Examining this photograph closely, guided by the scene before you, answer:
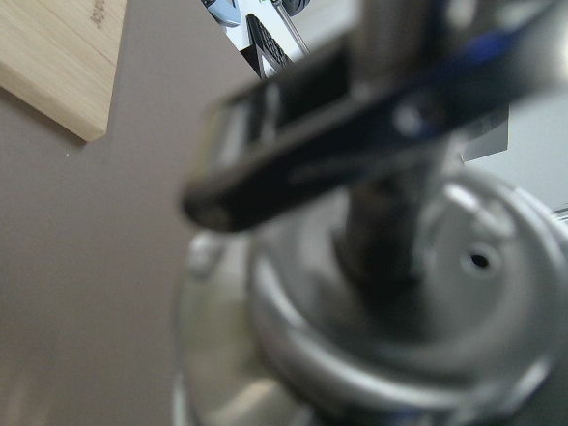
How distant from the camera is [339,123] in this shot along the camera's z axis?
10.4cm

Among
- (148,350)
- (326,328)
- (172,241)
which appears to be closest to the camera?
(326,328)

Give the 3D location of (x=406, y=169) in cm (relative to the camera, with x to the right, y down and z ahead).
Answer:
(3.1, -1.1, 11.3)

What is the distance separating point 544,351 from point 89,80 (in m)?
0.299

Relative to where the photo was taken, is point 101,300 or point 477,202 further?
point 101,300

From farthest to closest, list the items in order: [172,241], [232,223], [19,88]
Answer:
[172,241] > [19,88] > [232,223]

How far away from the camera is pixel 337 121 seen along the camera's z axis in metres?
0.104

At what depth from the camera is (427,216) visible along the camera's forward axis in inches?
5.19

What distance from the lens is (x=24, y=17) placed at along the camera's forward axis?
26.6cm

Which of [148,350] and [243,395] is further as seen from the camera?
[148,350]

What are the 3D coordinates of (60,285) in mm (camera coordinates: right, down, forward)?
(-127, 41, 255)

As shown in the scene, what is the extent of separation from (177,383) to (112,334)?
0.066 m

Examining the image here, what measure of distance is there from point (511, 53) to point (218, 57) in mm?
492

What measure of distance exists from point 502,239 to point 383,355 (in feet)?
0.208

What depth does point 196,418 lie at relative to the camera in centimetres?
13.2

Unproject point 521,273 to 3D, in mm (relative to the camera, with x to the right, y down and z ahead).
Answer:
(81, 21, 151)

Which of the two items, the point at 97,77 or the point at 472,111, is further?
the point at 97,77

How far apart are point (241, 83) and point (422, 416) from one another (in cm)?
52.2

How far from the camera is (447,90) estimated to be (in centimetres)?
9.6

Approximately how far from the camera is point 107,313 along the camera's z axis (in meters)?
0.280

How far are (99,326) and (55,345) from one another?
0.104 ft

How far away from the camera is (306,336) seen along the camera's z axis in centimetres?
13.7

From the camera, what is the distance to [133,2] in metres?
0.408
